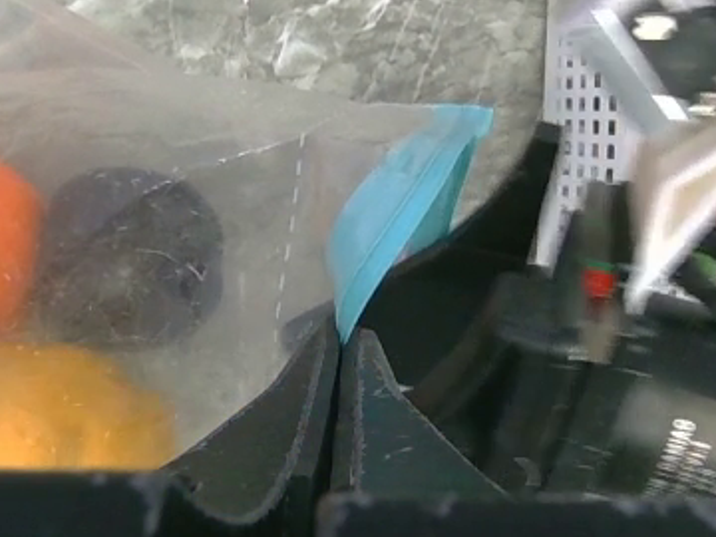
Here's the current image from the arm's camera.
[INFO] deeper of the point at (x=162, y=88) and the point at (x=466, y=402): The point at (x=162, y=88).
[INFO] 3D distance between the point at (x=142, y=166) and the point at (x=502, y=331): 21.2 centimetres.
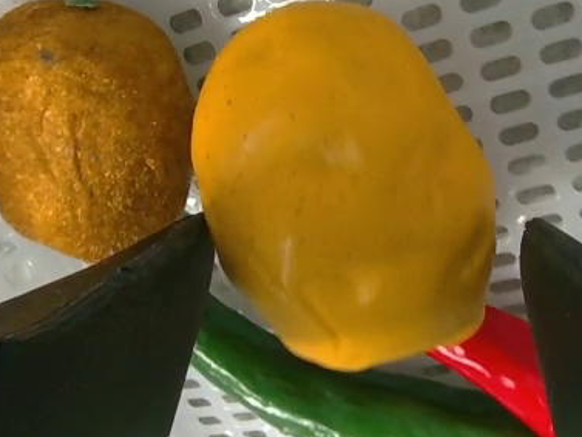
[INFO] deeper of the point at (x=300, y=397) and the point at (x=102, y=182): The point at (x=300, y=397).
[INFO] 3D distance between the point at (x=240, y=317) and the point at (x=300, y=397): 3.3 centimetres.
